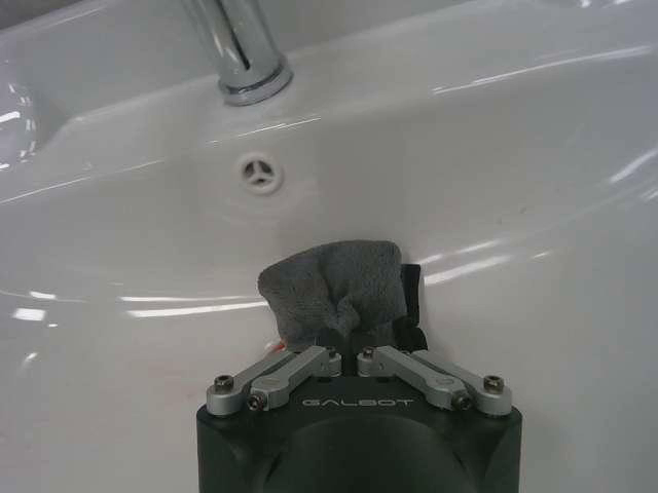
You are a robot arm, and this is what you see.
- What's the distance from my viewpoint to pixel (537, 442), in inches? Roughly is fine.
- The camera is 8 in from pixel (537, 442).
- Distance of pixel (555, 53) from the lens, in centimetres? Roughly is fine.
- 20 cm from the camera.
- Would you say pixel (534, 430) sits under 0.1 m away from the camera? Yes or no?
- no
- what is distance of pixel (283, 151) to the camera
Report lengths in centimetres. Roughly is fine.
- Maybe 23 cm.
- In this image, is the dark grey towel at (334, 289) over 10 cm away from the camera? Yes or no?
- yes
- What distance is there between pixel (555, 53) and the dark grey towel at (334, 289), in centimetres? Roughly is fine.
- It comes to 17 cm.
